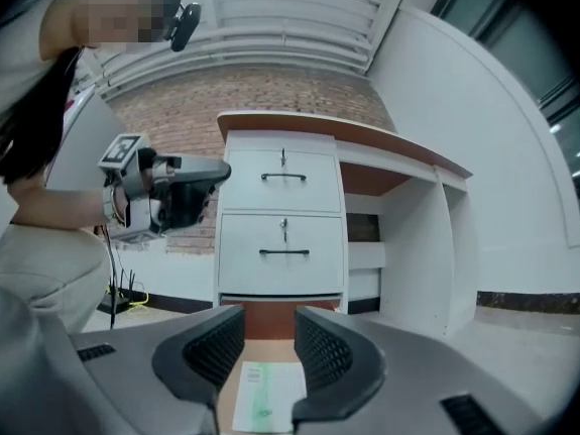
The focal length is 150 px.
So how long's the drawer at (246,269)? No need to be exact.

303 mm.

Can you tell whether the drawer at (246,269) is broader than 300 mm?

No.

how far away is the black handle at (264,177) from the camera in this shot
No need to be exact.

372 mm.

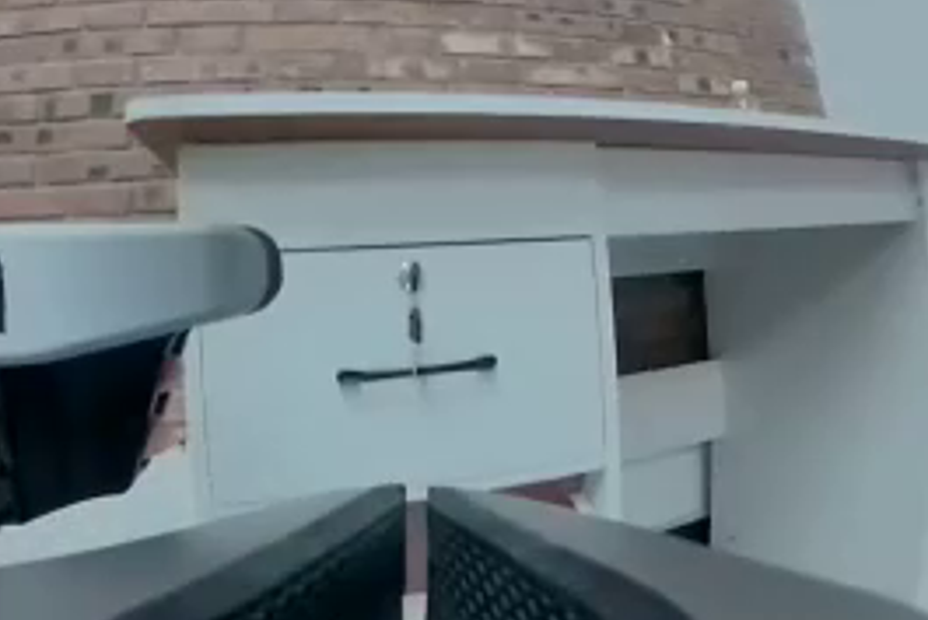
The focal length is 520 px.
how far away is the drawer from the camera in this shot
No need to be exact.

354 mm.

